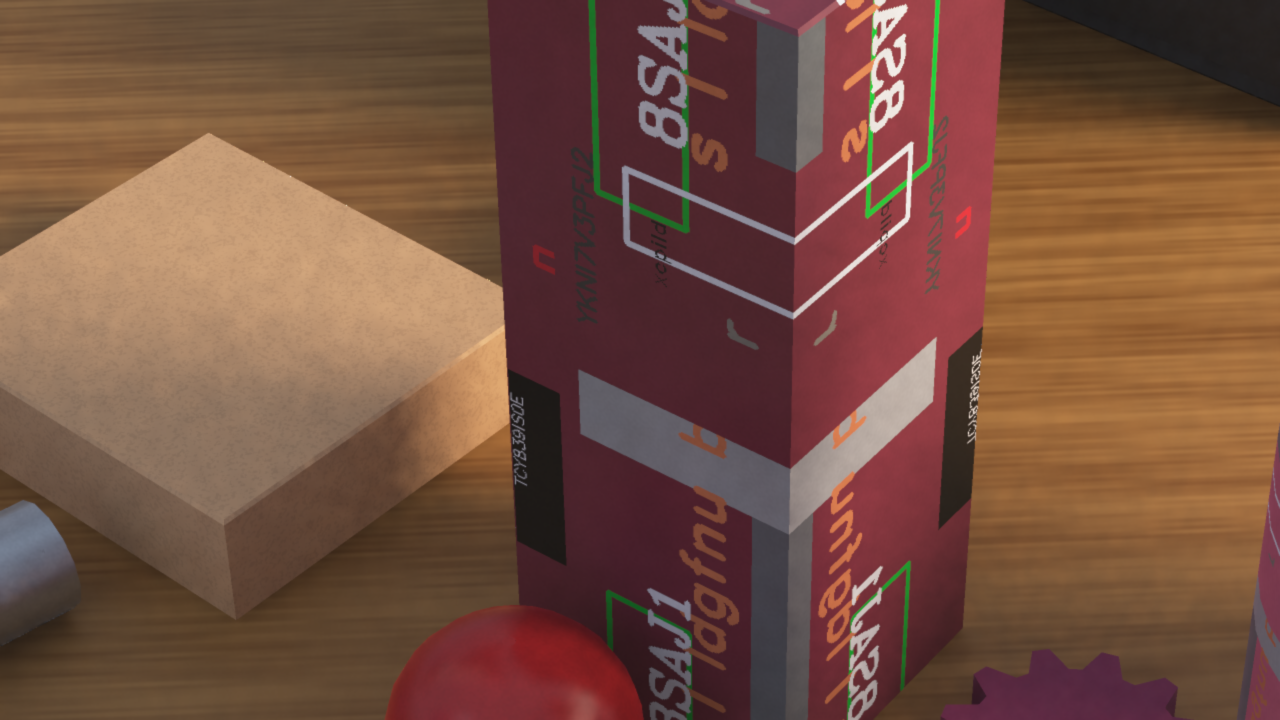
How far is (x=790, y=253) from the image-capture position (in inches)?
22.33

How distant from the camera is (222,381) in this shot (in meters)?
0.725

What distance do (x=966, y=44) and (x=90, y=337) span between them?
247 millimetres

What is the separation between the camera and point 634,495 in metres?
0.633

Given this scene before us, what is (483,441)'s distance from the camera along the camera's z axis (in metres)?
0.752

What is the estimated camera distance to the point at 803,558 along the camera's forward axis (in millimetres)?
618

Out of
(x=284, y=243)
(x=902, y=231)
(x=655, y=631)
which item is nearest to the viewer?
(x=902, y=231)

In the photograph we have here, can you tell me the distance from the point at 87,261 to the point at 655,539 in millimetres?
196

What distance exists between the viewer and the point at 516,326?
62.9 centimetres

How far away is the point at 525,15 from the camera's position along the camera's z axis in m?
0.579

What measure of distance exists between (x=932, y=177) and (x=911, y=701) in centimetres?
13.6

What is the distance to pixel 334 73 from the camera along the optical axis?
2.888 feet

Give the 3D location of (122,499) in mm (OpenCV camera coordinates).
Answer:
(-117, 32, 713)

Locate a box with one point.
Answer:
(238, 370)

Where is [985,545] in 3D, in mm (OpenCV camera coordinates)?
(79, 43, 722)

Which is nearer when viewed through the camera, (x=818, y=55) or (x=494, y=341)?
(x=818, y=55)

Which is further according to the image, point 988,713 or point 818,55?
point 988,713
